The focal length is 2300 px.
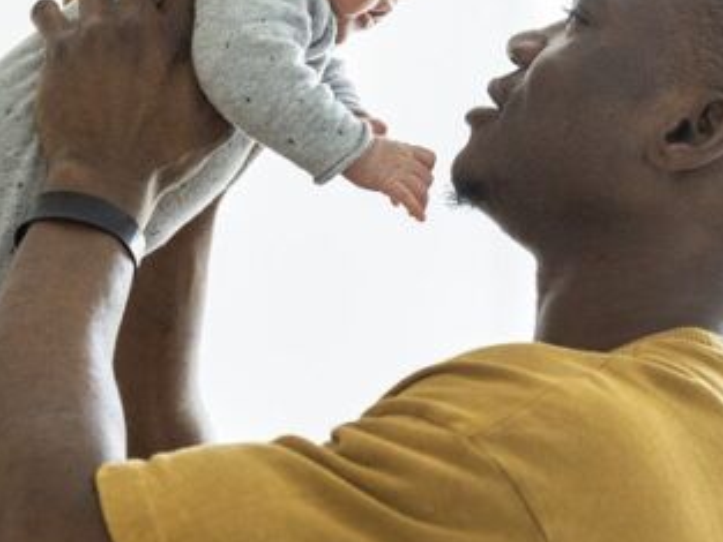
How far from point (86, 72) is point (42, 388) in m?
0.27

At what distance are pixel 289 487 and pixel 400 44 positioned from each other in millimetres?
1893

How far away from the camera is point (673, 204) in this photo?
148 centimetres

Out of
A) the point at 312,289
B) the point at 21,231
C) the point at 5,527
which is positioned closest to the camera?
the point at 5,527

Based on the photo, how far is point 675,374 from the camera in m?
1.31

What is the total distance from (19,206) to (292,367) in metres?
1.43

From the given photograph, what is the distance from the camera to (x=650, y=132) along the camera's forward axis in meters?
1.48

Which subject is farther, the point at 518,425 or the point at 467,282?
the point at 467,282

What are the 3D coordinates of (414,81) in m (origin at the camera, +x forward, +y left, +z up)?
(3.02, -0.07, 0.25)

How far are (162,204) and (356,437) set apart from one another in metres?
0.42

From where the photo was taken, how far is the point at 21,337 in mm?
1238

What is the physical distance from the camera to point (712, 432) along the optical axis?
128 cm

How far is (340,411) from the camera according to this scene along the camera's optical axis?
9.63 feet

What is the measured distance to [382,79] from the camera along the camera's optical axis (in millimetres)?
2994

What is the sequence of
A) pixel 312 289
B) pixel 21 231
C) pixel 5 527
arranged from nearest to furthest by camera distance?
pixel 5 527 → pixel 21 231 → pixel 312 289

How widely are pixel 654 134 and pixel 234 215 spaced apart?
141cm

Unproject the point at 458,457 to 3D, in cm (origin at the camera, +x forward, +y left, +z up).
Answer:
(118, -5, -10)

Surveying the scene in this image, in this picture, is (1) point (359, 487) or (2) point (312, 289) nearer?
(1) point (359, 487)

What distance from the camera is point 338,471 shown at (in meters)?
1.19

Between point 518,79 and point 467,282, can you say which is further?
point 467,282

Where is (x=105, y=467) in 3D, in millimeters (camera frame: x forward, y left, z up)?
(1166, 130, -100)

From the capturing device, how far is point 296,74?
4.80ft

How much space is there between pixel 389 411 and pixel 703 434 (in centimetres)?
17
